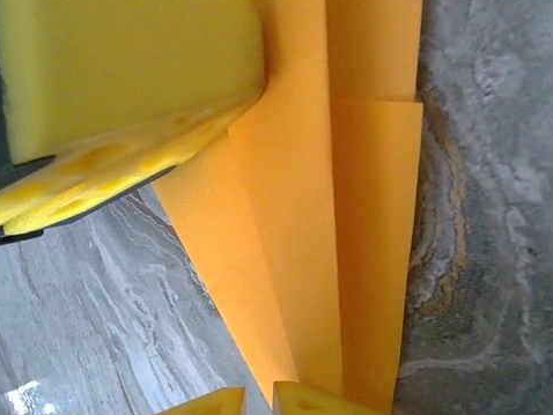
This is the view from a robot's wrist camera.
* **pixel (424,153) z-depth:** 7 cm
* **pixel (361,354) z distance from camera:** 8 cm
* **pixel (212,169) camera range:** 10 cm
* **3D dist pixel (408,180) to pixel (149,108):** 4 cm
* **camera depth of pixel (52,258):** 19 cm
